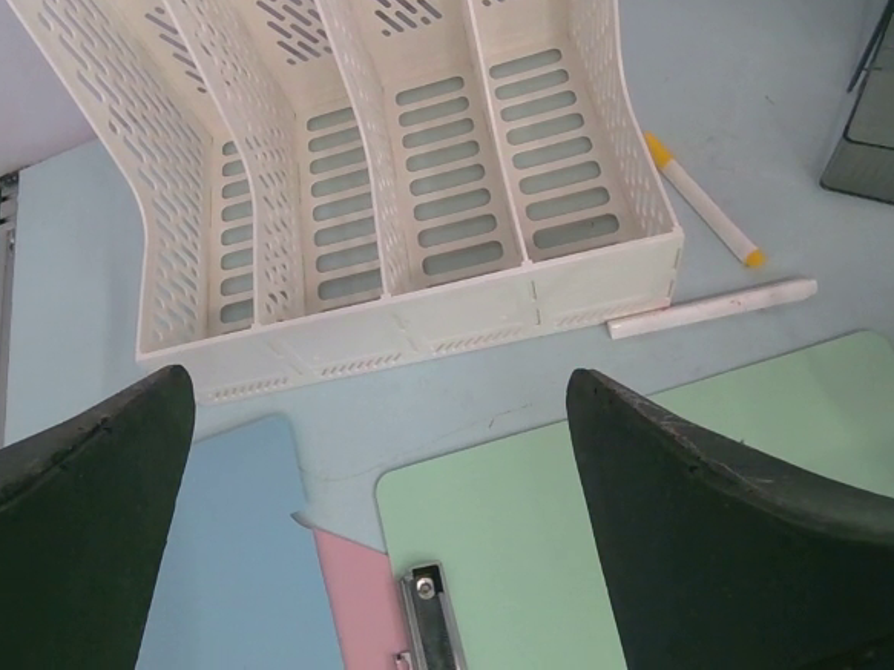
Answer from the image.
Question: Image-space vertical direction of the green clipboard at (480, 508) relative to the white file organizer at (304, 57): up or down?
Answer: Down.

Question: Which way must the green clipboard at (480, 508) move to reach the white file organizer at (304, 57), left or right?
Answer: Left.

